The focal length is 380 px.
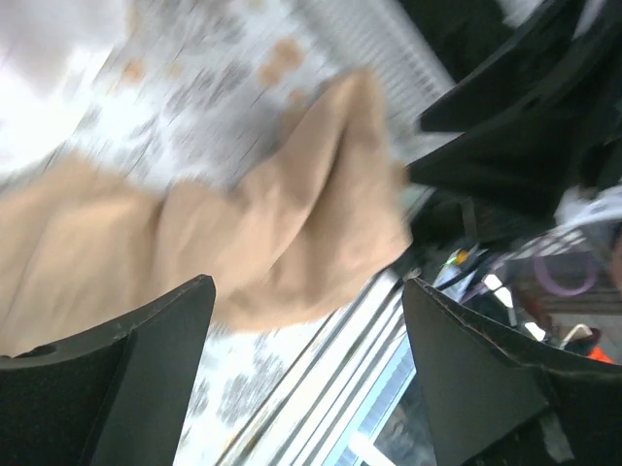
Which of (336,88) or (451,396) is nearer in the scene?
(451,396)

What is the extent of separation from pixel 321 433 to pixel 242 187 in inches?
10.39

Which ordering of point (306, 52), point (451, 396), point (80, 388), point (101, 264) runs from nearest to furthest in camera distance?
point (80, 388)
point (451, 396)
point (101, 264)
point (306, 52)

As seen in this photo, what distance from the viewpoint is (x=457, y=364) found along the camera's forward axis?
0.315 ft

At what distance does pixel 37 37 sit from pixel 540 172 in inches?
14.83

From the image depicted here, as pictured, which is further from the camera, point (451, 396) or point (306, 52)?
point (306, 52)

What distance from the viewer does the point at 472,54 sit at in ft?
1.64

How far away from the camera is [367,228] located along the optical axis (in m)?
0.34

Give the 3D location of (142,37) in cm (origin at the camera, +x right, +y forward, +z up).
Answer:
(-17.3, 37.8, 20.3)

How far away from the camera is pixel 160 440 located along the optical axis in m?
0.10

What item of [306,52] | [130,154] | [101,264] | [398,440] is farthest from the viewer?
[306,52]

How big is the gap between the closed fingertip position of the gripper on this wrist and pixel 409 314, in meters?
0.04

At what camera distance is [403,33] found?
1.261 feet

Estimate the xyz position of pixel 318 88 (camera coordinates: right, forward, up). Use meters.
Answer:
(0.006, 0.457, 0.182)

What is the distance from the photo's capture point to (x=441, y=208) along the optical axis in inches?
18.06

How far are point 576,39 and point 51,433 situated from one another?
7.81 inches

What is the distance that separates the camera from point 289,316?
1.097ft

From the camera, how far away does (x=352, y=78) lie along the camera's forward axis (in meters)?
0.38

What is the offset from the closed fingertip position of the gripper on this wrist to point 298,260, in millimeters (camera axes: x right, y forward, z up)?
(-9, 190, -1)

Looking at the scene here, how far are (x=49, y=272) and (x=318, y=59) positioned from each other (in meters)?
0.37

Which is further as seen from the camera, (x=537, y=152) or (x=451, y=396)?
(x=537, y=152)

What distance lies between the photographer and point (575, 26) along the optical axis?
0.19 m

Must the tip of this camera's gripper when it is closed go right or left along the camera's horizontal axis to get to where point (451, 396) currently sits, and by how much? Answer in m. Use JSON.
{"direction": "right", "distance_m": 0.041}

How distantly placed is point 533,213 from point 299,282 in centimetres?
19.5

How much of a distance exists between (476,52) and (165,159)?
1.383ft

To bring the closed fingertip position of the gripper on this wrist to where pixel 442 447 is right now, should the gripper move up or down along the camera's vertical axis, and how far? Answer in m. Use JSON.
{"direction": "down", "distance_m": 0.041}

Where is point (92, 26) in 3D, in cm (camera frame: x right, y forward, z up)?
(-18.5, 31.2, 17.7)
